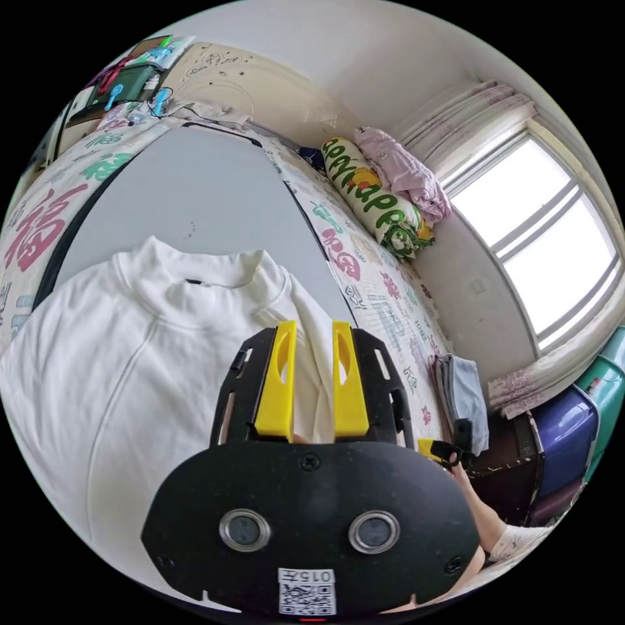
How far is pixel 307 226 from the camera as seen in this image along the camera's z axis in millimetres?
480

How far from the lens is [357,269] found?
0.573m

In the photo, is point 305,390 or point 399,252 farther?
point 399,252

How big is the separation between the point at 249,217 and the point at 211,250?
0.491 feet

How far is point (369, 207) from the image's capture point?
3.103ft

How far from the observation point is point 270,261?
272 millimetres

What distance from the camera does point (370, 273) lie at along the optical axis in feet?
2.116

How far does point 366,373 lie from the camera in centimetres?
8.2

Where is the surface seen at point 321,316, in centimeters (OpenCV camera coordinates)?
(0.9, -0.3, 29.7)

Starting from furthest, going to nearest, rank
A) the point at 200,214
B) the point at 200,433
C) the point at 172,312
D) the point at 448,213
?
the point at 448,213 → the point at 200,214 → the point at 172,312 → the point at 200,433

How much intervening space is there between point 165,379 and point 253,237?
27.8cm

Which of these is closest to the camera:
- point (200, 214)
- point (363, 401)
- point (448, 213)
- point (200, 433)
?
point (363, 401)

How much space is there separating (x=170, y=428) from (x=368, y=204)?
1.227 m

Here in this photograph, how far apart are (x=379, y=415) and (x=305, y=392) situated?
0.173 m

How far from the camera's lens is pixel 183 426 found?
12.6 cm

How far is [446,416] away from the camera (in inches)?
18.79

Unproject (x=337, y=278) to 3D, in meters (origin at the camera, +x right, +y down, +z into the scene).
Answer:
(0.054, -0.099, 0.445)

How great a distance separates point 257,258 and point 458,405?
74.4 cm

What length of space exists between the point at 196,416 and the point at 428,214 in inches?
61.25

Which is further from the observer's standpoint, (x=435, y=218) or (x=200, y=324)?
(x=435, y=218)

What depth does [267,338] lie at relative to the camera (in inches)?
4.04

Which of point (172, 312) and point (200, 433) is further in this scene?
point (172, 312)

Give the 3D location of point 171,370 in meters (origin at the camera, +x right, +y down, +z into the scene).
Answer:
(-0.142, 0.050, 0.143)
